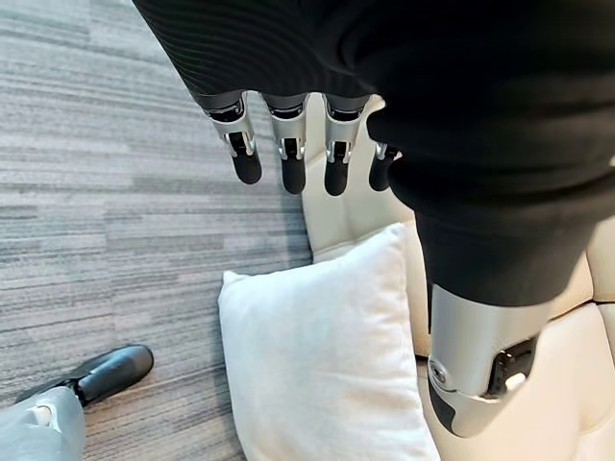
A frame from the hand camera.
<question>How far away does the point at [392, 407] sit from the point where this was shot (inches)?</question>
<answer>About 14.2 in.</answer>
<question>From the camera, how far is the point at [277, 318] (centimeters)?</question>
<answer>44.9 cm or so.</answer>
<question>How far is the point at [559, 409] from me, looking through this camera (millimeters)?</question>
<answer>Looks like 484 mm.</answer>
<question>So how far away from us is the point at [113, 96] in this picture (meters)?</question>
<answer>Somewhere near 0.569 m.</answer>
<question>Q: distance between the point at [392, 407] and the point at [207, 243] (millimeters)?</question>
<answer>Best guess: 445 mm.</answer>
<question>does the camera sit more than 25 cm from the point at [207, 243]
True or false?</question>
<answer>true</answer>
